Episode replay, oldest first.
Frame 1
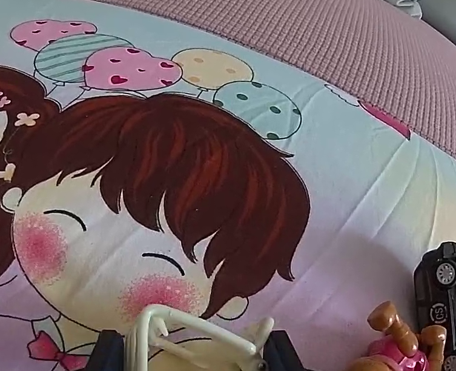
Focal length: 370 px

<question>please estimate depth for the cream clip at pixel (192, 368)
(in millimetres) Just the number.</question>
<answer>123</answer>
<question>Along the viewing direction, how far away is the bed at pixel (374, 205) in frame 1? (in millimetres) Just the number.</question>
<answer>207</answer>
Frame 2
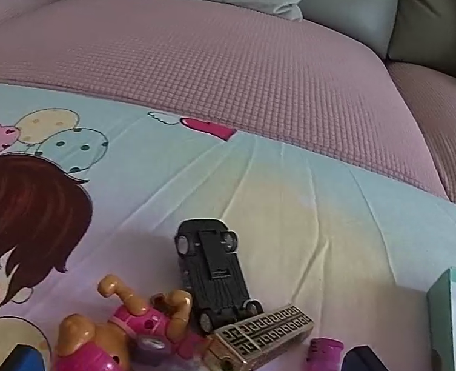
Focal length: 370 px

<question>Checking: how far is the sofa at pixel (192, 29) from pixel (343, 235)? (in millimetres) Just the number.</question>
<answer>415</answer>
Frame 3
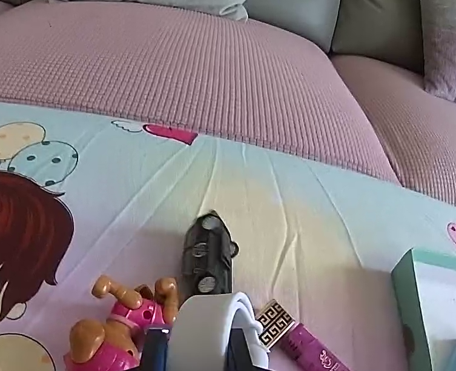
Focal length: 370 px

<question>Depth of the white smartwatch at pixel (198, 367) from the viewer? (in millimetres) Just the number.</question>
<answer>96</answer>
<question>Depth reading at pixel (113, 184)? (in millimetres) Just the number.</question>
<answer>279</answer>
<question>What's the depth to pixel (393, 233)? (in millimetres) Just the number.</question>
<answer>322</answer>
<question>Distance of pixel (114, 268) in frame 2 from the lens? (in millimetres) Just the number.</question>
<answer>210</answer>
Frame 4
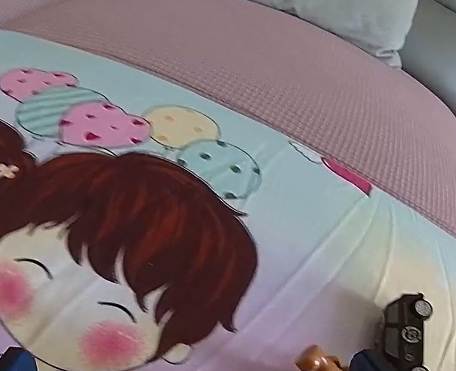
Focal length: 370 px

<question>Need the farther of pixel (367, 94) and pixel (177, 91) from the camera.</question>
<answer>pixel (367, 94)</answer>
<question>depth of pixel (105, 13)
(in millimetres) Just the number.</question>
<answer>459</answer>
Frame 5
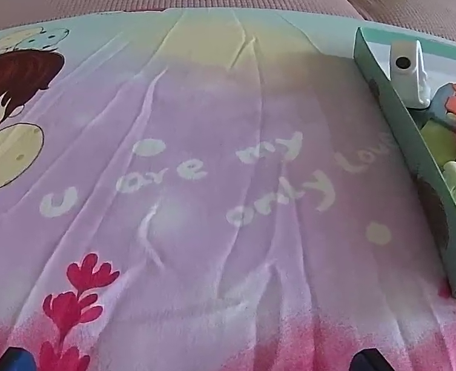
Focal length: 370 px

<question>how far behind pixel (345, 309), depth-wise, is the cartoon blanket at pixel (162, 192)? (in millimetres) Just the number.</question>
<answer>43</answer>
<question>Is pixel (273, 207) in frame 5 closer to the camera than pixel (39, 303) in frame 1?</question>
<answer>Nope</answer>
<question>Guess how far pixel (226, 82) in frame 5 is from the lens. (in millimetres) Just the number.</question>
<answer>263</answer>
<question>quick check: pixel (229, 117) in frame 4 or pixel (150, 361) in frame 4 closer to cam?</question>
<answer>pixel (150, 361) in frame 4</answer>
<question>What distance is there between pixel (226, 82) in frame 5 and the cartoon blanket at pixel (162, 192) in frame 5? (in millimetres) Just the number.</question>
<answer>114</answer>
